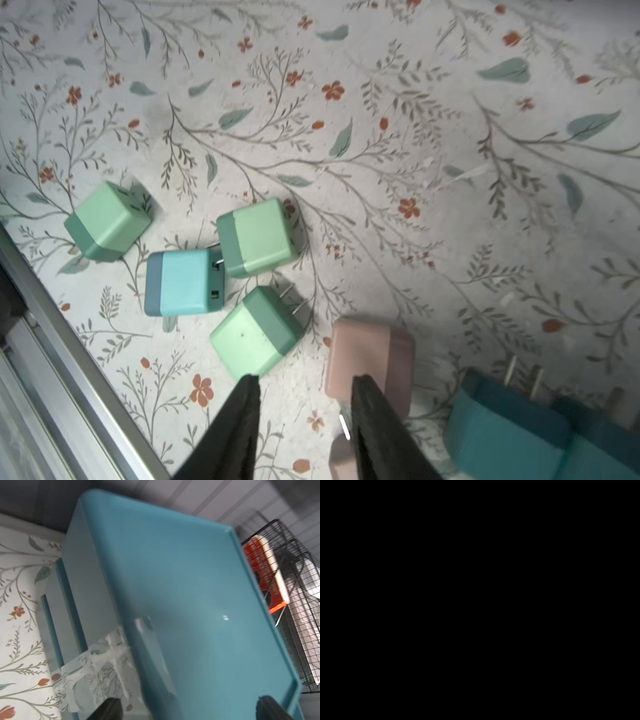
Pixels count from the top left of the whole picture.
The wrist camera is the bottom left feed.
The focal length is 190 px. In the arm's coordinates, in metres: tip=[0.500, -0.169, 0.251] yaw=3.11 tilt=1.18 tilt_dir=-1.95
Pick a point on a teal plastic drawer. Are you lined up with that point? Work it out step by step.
Teal plastic drawer: pixel (180, 606)
Where the gripper would land, going straight down: (176, 706)
Gap right in the picture ≈ 0.001 m
Gap up in the picture ≈ 0.059 m
Picture right, in the arm's axes = (cos(yaw), sin(yaw)) = (cos(3.11), sin(3.11)) = (-1.000, 0.032)
Picture up, in the arm's axes = (-sin(yaw), cos(yaw)) = (-0.032, -1.000)
Move = gap right × picture right + gap up × picture up = 0.001 × (-1.000, 0.032) + 0.059 × (-0.032, -1.000) = (-0.003, -0.059) m
Target = tip + move = (0.500, -0.169) + (-0.003, -0.059) = (0.497, -0.228) m
Distance to move = √((-0.003)² + (-0.059)²) = 0.059 m
Lined up (within 0.02 m)? 0.059 ≥ 0.02, so no
